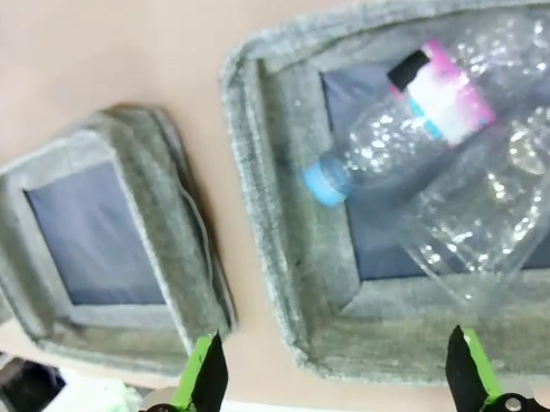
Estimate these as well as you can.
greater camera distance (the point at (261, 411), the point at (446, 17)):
point at (261, 411)
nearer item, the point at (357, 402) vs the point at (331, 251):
point at (331, 251)
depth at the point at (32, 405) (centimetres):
220
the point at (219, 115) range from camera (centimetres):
31
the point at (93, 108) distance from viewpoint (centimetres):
36
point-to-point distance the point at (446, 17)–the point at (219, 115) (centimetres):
18
